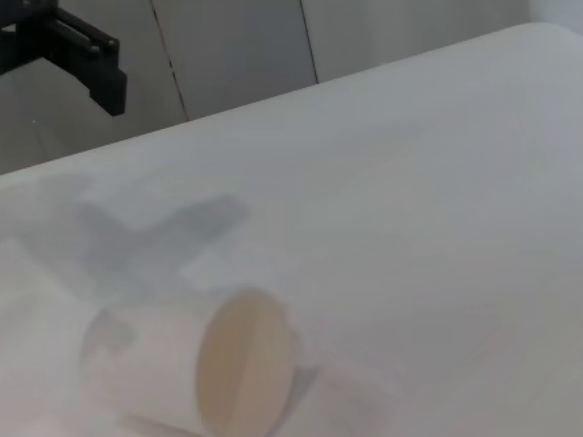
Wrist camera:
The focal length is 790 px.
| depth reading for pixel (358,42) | 65 in |
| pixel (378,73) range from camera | 30 in |
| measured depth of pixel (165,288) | 20 in |
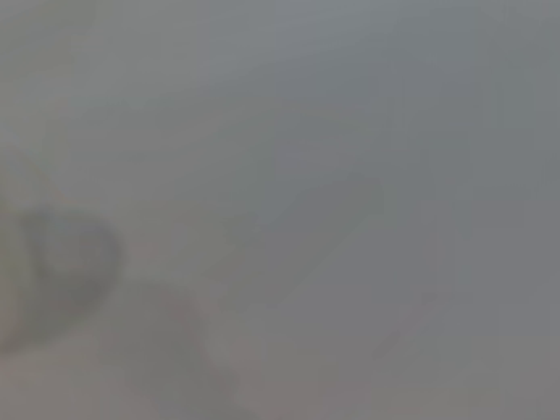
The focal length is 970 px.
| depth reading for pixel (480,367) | 13 in |
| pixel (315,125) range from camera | 17 in |
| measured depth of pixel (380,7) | 20 in |
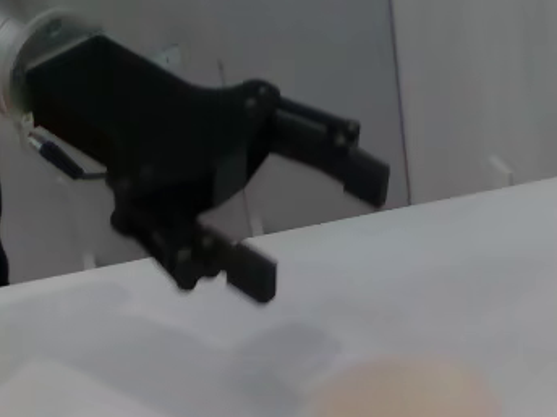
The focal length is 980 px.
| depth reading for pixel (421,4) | 66 in |
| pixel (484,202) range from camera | 29 in |
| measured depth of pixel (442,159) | 69 in |
